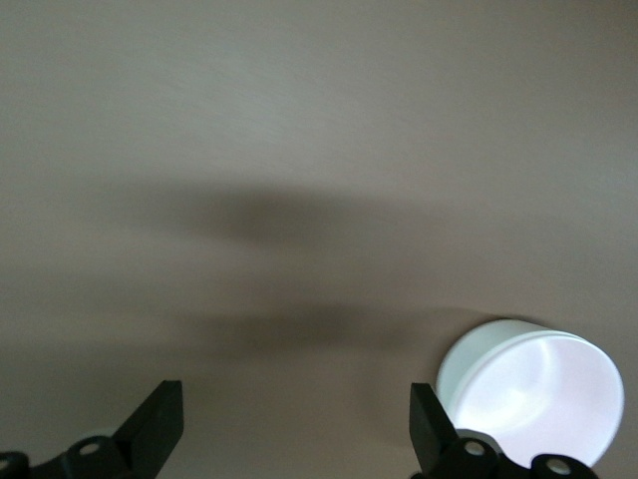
Prompt: Left or right of the gripper: the white bowl located at column 528, row 384?
Response: right

Prompt: Along the approach direction, how far is the white bowl located at column 528, row 384 past the fingertips (inches)? Leave out the unit.
Response: 5.0

